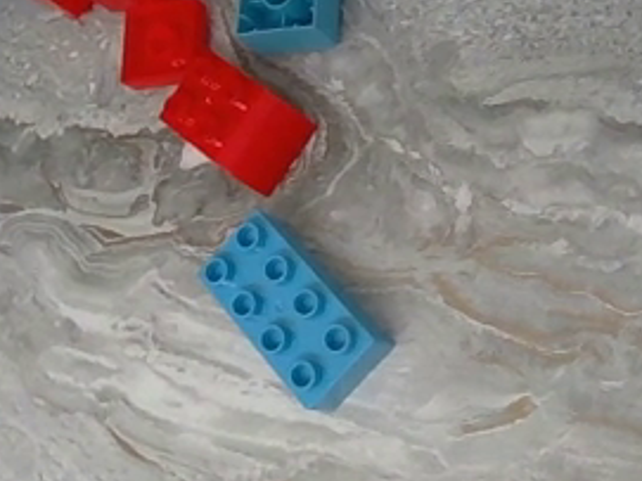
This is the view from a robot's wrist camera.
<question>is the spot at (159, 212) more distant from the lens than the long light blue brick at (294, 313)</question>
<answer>Yes</answer>
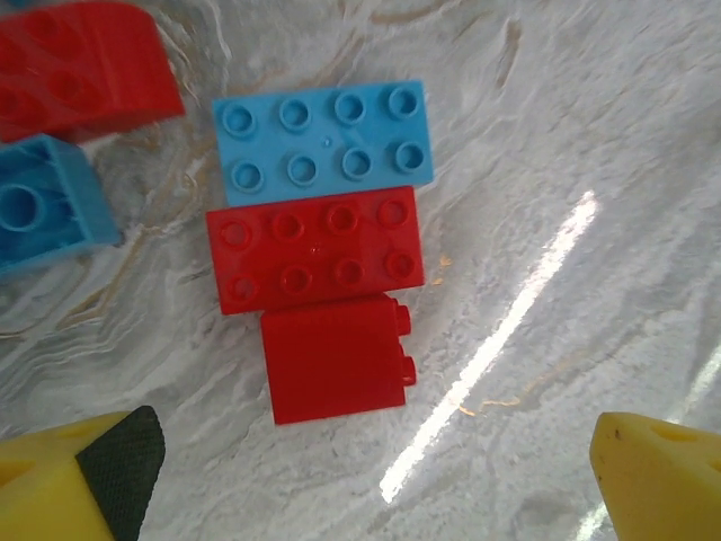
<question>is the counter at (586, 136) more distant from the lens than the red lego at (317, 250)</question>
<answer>Yes</answer>
